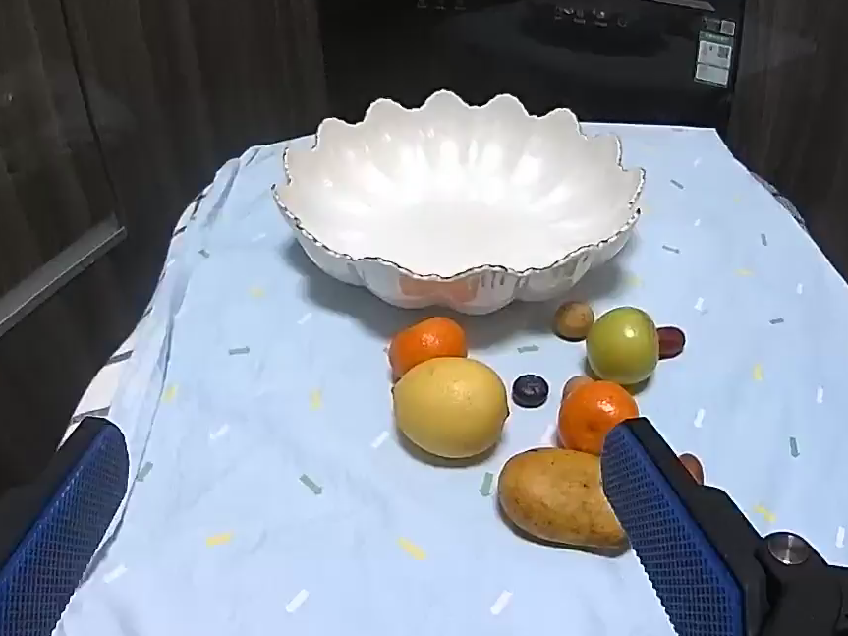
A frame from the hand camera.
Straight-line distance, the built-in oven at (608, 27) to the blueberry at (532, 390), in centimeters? 51.6 cm
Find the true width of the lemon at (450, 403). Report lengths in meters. 0.058 m
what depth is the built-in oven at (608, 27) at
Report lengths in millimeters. 655 mm
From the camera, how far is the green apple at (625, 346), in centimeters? 32.3 cm
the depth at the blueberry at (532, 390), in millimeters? 338 mm
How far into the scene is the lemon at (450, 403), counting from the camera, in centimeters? 29.1 cm
